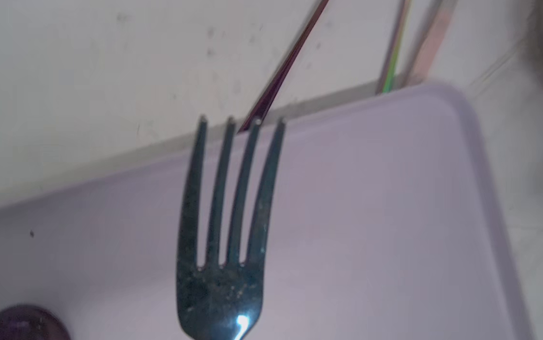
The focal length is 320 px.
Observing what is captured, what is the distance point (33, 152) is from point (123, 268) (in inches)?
3.37

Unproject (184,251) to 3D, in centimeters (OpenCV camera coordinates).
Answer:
(-2.6, 2.2, 9.0)

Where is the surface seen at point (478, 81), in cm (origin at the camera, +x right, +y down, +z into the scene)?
(16.1, -6.5, 31.1)

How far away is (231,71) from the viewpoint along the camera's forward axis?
22.9cm

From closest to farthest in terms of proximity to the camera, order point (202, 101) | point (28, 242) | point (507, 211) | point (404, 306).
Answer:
point (28, 242) → point (202, 101) → point (404, 306) → point (507, 211)

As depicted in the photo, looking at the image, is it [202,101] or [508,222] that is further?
[508,222]

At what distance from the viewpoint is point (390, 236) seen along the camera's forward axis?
254mm

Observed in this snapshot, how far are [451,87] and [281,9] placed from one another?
148 millimetres

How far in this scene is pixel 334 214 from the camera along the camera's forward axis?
23.8 cm

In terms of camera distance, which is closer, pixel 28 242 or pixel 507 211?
pixel 28 242

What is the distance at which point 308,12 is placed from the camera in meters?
0.261

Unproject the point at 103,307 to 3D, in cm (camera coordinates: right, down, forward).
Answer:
(-9.9, 7.6, 17.0)

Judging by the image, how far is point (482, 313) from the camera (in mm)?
279

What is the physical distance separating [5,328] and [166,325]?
88 millimetres

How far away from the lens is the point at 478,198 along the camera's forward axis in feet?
0.967

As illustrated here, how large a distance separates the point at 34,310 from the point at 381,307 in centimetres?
22.4

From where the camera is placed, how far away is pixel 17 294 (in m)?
0.153

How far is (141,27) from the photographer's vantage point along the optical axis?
0.210 metres

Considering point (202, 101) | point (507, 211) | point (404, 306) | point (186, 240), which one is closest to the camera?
point (186, 240)

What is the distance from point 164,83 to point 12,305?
0.510ft

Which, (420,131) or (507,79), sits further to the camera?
(507,79)

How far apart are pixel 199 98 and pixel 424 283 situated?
0.205 m

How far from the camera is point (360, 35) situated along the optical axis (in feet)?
0.902
